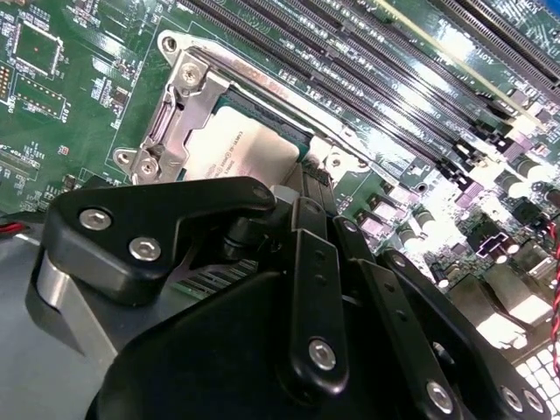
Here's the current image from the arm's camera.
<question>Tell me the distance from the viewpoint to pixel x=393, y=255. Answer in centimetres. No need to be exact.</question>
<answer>12 centimetres</answer>
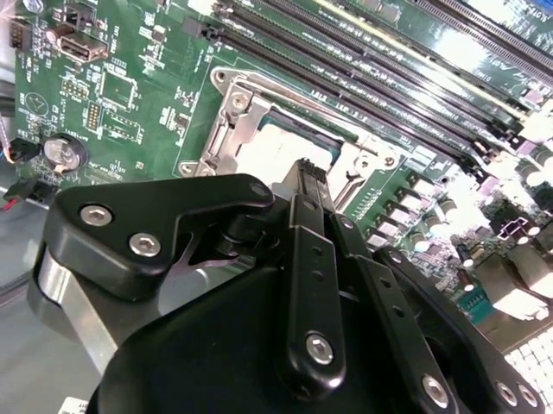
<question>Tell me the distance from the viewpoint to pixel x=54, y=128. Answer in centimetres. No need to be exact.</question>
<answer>19 centimetres</answer>
